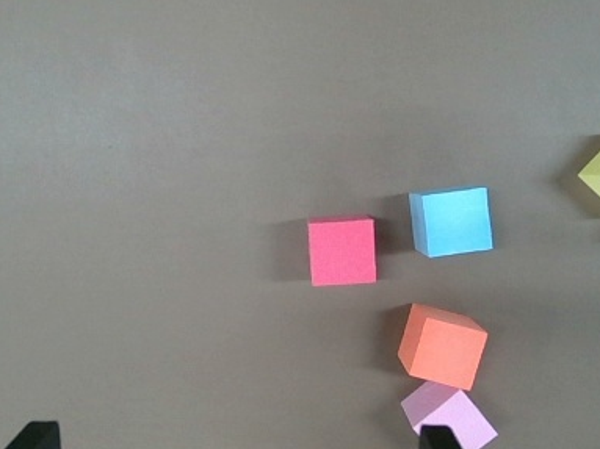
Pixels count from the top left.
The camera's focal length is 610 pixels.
How much distance separates the camera from the surface at column 35, row 348?
A. 130.4 centimeters
B. 63.0 centimeters
C. 90.7 centimeters
Answer: B
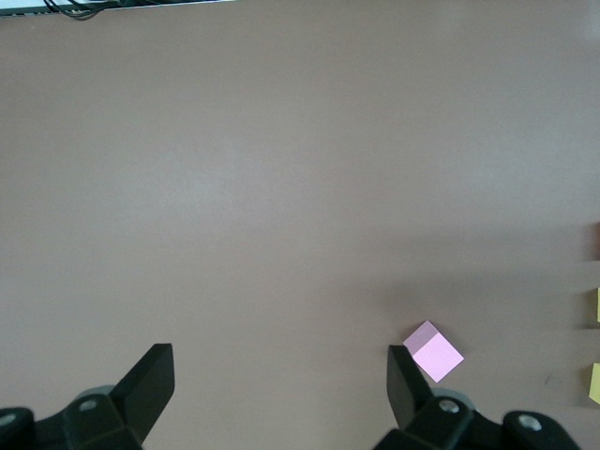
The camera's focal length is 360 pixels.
How much distance separates the camera from the surface at column 156, row 173?
A. 64.8 centimeters
B. 100.1 centimeters
C. 154.8 centimeters
Answer: A
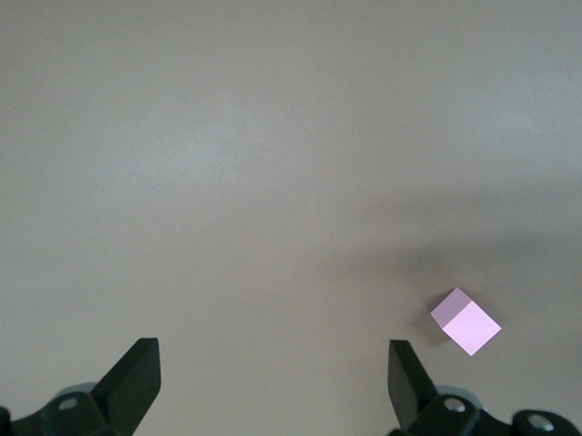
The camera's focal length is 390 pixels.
How much distance separates the camera from the surface at column 162, row 246?
A. 63.2 centimeters
B. 90.7 centimeters
C. 44.0 centimeters
D. 130.1 centimeters
Answer: A
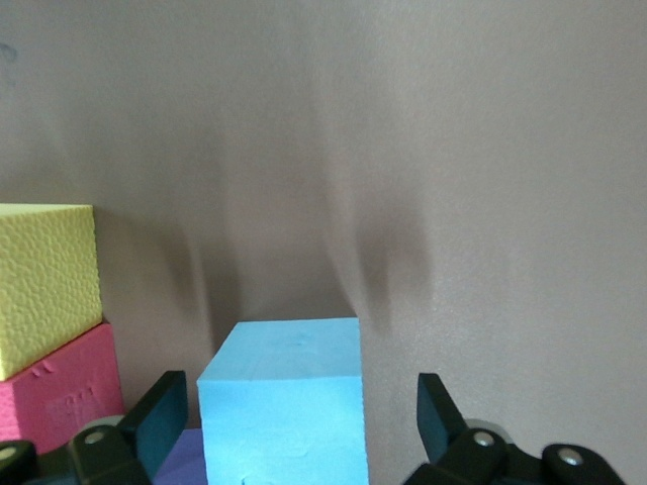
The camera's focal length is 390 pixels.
How much distance separates the camera from the surface at column 265, row 307?
A. 9.9 centimeters
B. 37.9 centimeters
C. 19.4 centimeters
D. 74.3 centimeters
Answer: C
